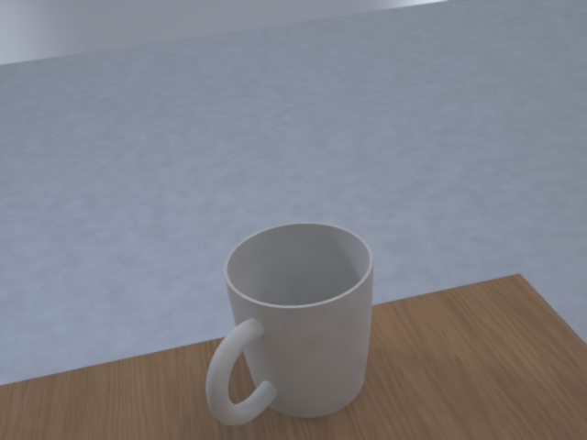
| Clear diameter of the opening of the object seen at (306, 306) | 7.1 cm |
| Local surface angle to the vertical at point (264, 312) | 1 deg |
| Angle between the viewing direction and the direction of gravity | 59 deg |
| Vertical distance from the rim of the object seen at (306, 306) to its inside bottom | 7.5 cm |
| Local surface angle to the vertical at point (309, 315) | 1 deg |
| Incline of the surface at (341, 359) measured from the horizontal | 85 deg |
